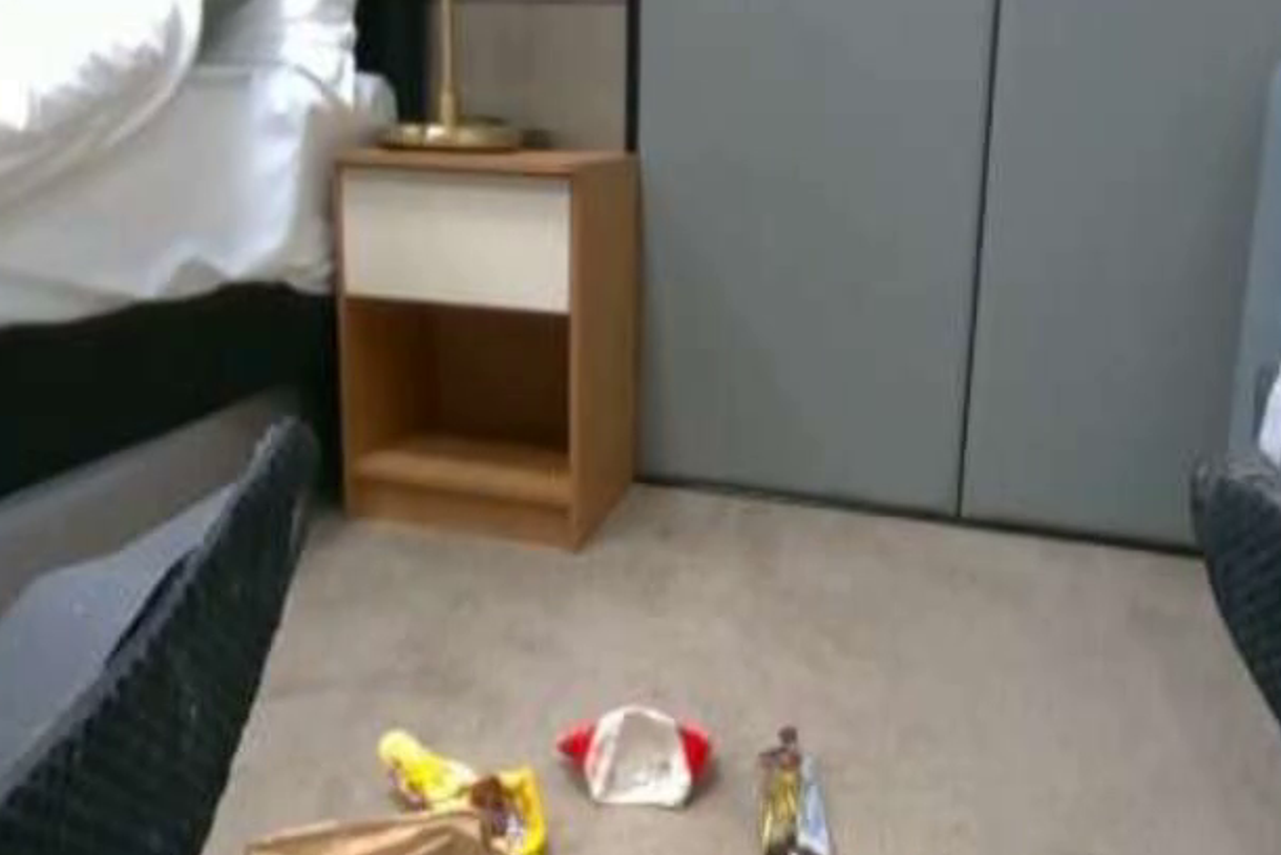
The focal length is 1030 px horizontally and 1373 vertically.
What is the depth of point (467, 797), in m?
0.98
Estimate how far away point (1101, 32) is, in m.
1.52
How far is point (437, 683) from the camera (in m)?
1.20
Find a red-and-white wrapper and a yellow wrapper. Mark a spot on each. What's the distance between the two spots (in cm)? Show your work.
Red-and-white wrapper: pixel (635, 755), depth ≈ 101.8 cm
Yellow wrapper: pixel (523, 822), depth ≈ 95.2 cm
Gap across the image ≈ 10.6 cm
Depth gap = 101.8 - 95.2 = 6.6 cm
Total distance = √(gap across the image² + depth gap²) = √(10.6² + 6.6²) = 12.5 cm
